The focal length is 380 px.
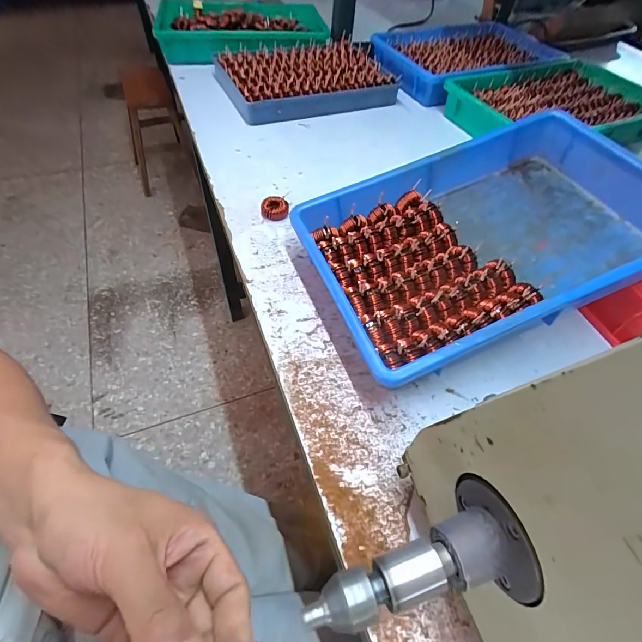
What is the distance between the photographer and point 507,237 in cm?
44.7

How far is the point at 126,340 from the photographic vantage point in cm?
127.1

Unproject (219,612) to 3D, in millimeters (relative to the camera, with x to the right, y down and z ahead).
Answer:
(-54, 155, 201)

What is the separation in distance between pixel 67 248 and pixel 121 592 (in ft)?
5.754

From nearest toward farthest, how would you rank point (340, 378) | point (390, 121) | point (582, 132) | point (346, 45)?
1. point (340, 378)
2. point (582, 132)
3. point (390, 121)
4. point (346, 45)

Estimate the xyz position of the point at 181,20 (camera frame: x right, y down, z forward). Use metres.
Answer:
(-0.334, -0.719, 0.902)

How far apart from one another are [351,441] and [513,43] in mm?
1041

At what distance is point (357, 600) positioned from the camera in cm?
17.4

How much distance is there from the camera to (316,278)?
45.2 cm

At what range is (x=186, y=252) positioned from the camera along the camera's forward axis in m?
1.495

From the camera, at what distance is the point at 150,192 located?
5.724 feet

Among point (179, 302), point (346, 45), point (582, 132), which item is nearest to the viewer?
point (582, 132)

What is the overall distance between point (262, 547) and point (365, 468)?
302 mm

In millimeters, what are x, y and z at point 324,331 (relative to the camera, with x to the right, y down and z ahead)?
(4, 11, 409)

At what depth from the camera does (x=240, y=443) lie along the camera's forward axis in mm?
1064

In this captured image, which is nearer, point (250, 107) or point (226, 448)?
point (250, 107)

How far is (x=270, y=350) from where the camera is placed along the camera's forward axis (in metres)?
0.388

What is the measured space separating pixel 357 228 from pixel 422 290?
0.111 meters

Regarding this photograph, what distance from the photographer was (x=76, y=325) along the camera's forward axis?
130.3cm

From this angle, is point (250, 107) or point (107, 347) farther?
point (107, 347)

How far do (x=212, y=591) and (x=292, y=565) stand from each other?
0.363 meters

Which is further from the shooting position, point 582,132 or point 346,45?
point 346,45

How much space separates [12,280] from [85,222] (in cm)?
43.9
